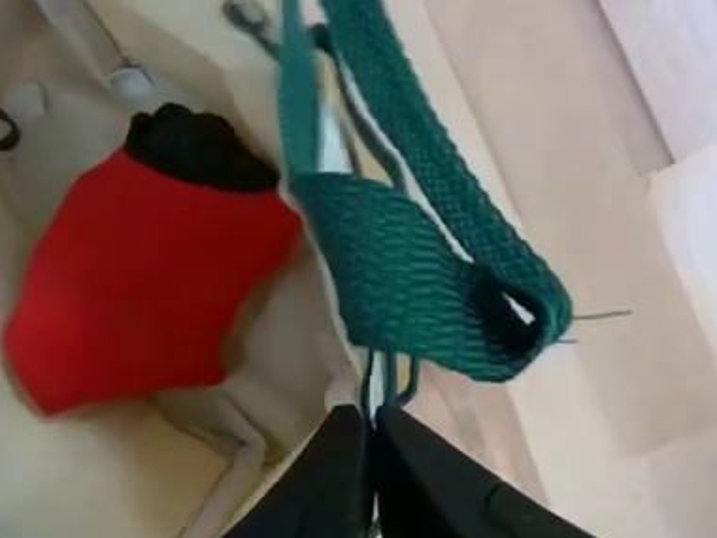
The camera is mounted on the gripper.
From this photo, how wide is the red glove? 2.6 in
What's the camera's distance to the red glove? 7.4 in
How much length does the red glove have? 4.1 in
